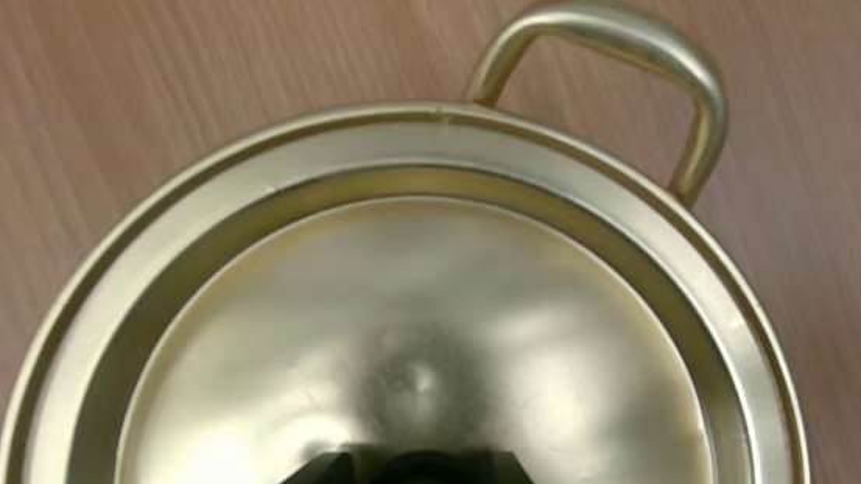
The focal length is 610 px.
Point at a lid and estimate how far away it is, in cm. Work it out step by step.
Position in the image: (402, 276)
Opposite edges: (64, 291), (772, 332)
Size in pixels = sqrt((772 - 64)^2 + (332 - 291)^2) = 709 px
True size ≈ 14.5 cm
Distance = focal length * true size / size in pixels = 610 * 14.5 / 709 = 12.5 cm
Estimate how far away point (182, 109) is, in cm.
19.0
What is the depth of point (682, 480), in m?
0.136
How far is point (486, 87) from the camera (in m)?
0.121
